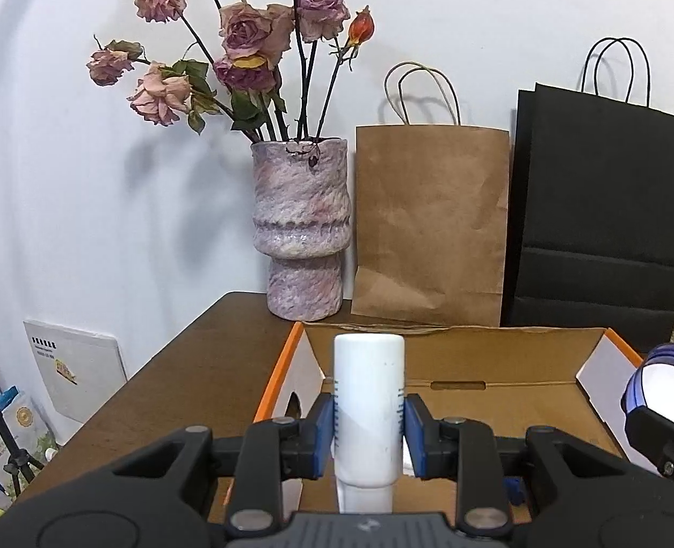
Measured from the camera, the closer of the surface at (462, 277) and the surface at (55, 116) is the surface at (462, 277).
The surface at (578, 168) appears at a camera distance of 40.4 centimeters.
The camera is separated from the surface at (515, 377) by 38.7 centimeters.
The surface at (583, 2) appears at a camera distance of 40.7 centimeters.
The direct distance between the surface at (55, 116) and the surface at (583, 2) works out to 102.0 centimeters.
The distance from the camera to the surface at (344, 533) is 5.3 centimeters.
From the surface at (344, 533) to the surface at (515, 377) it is 39.0 centimeters.
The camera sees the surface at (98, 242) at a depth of 74.8 centimeters.
